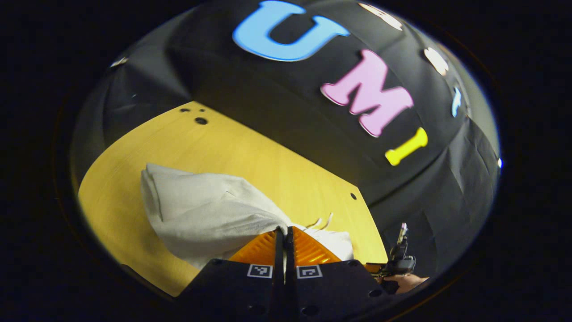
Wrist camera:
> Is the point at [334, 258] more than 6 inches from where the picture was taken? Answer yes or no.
no
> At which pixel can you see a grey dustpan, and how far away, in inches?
not in view
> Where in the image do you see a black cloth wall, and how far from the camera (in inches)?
[268, 89], 13.8 inches
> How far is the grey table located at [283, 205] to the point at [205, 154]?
grey table not visible
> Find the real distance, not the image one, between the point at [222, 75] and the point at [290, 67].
about 7.9 inches
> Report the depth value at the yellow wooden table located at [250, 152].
about 19.2 inches
